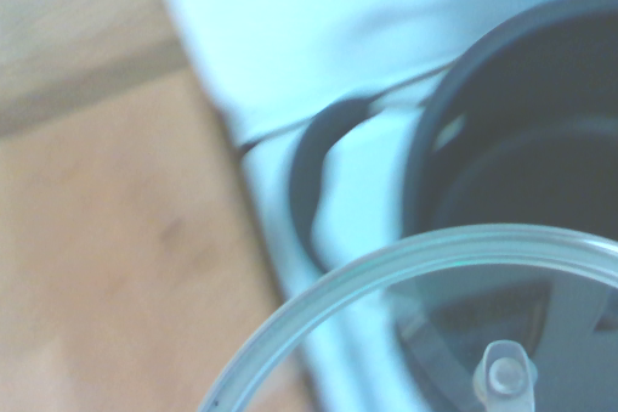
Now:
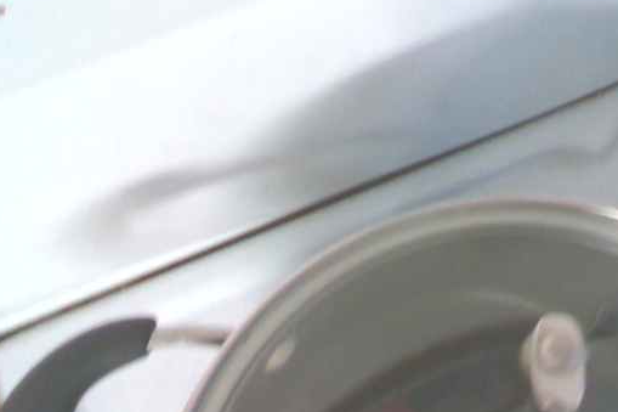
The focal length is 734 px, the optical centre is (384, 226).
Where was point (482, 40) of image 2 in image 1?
out of view
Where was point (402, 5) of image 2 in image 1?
out of view
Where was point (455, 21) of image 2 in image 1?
out of view
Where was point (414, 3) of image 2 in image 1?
out of view
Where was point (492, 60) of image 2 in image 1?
out of view
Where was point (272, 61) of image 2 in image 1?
out of view
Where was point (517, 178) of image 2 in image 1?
hidden
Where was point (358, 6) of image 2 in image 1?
out of view
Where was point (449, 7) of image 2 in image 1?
out of view
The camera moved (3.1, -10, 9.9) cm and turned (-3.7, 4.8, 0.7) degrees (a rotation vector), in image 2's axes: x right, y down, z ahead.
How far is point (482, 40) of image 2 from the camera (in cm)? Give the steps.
Match in image 1: out of view, so can't triangulate
Depth ≈ 23.1 cm
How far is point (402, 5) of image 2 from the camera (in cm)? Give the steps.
Match in image 1: out of view, so can't triangulate
Depth ≈ 19.9 cm
